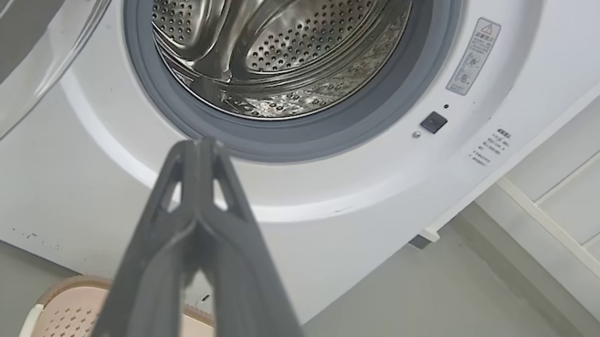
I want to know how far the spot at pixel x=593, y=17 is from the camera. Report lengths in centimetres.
47.9 centimetres.
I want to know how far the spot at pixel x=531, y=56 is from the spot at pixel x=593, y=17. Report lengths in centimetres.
6.4 centimetres.
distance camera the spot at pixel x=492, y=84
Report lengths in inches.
20.8 inches.
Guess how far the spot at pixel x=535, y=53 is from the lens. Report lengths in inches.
19.4 inches.
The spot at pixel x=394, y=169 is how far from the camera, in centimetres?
58.3 centimetres.
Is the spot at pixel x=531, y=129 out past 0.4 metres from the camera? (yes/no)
Yes.
